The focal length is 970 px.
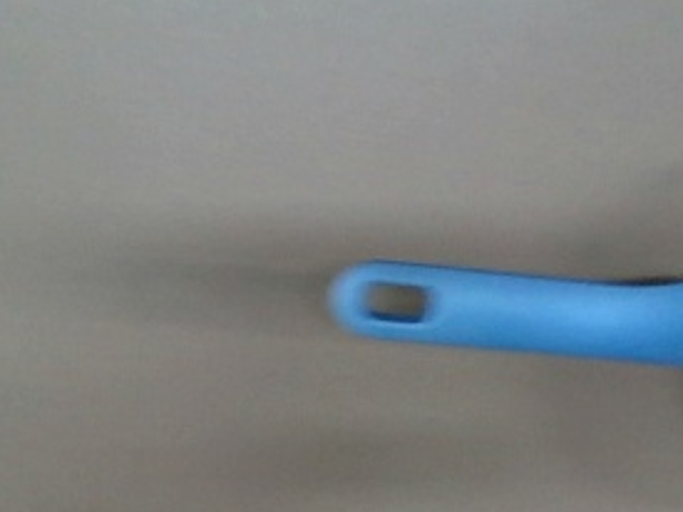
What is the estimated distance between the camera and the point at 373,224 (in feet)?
1.482

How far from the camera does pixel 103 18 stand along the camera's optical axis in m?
0.437

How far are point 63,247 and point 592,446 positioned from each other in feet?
0.894

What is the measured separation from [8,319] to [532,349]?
0.815 ft

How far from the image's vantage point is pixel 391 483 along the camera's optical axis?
47.6 cm

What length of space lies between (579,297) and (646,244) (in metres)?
0.102

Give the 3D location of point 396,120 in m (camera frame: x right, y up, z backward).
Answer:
(0.025, 0.059, -0.443)

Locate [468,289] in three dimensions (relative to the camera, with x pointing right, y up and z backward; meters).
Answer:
(0.048, -0.013, -0.361)

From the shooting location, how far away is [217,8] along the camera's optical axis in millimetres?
435

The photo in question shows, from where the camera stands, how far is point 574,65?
437 millimetres

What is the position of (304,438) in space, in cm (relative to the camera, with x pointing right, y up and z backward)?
(-1.8, -9.1, -47.2)

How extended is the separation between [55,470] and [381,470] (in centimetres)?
16.2

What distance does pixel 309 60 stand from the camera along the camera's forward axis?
0.439 meters

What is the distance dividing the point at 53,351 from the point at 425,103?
0.210 metres

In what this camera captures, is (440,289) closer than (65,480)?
Yes

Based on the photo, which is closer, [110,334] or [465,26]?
[465,26]

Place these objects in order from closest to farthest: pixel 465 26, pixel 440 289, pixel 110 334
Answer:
pixel 440 289, pixel 465 26, pixel 110 334

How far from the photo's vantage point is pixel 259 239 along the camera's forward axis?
0.454m

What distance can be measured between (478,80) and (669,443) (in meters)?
0.203

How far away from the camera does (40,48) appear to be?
1.442 feet

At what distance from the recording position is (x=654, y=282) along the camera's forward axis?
1.488 feet

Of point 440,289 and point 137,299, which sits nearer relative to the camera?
point 440,289

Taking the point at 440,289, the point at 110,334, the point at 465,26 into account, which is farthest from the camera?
the point at 110,334
